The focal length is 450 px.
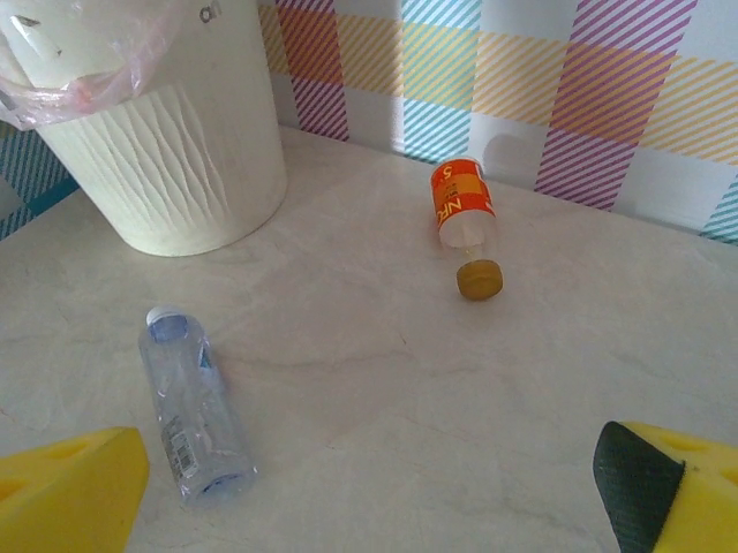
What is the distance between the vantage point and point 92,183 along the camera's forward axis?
0.439 m

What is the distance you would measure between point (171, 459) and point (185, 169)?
0.258 meters

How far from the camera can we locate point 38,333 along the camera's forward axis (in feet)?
1.503

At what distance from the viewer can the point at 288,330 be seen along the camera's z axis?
43.3 centimetres

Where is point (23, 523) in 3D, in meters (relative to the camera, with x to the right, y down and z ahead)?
(-0.046, 0.034, 0.062)

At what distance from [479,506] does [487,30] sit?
43.0 centimetres

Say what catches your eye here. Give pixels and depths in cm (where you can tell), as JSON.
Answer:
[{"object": "orange-labelled bottle", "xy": [461, 205], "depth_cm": 44.0}, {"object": "bin", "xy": [173, 161], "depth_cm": 41.7}, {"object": "clear bottle", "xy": [195, 410]}, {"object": "back wall", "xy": [554, 81], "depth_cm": 44.7}, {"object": "loose liner", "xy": [81, 81], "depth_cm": 33.9}]

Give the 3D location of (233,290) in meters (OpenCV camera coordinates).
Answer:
(-0.136, 0.014, 0.472)

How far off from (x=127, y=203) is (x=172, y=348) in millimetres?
167

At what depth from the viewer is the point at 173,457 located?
31.8cm

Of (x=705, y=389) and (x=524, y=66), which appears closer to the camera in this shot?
(x=705, y=389)

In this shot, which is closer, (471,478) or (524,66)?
(471,478)

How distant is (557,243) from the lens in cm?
47.4

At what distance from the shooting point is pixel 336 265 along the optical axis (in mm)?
483

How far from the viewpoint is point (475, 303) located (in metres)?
0.432

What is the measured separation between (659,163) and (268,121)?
1.317ft

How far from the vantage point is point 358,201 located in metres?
0.549

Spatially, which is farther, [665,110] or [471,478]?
[665,110]
